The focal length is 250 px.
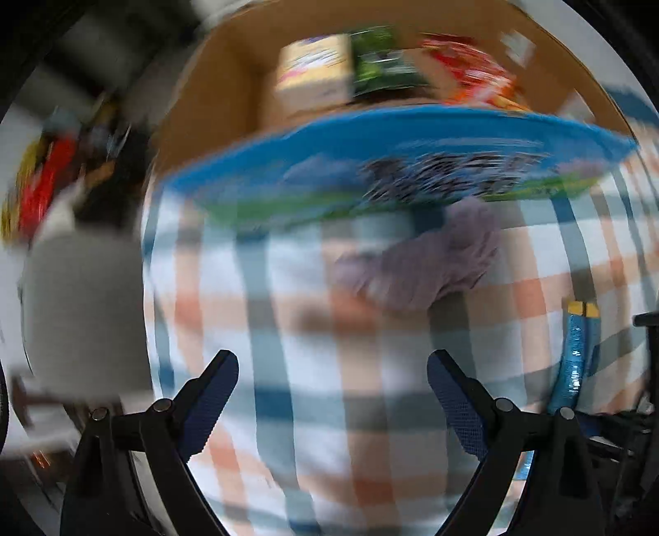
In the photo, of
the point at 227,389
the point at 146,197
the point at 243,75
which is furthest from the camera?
the point at 146,197

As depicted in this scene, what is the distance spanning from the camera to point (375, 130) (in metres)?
0.085

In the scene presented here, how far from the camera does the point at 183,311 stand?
0.683 feet

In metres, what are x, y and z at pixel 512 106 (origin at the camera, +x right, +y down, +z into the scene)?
(0.154, -0.147, 0.134)

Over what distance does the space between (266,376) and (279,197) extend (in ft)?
0.438

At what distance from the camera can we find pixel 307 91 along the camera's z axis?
0.181 meters

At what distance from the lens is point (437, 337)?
6.57 inches

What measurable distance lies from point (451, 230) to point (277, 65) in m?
0.298

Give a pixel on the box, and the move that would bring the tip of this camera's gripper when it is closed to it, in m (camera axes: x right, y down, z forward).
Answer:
[214,90], offset (-0.105, -0.204, 0.031)

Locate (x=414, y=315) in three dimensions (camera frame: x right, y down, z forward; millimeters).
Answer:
(59, 25, 172)

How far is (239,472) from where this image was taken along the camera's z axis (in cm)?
17.7

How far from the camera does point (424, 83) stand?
0.581 feet

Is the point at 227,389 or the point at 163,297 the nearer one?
the point at 227,389

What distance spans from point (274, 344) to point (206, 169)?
13.6 cm

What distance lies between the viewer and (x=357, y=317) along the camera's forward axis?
0.180 metres

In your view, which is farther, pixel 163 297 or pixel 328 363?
pixel 163 297

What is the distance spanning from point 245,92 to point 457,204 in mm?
247

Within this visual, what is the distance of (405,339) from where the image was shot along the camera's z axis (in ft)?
0.561
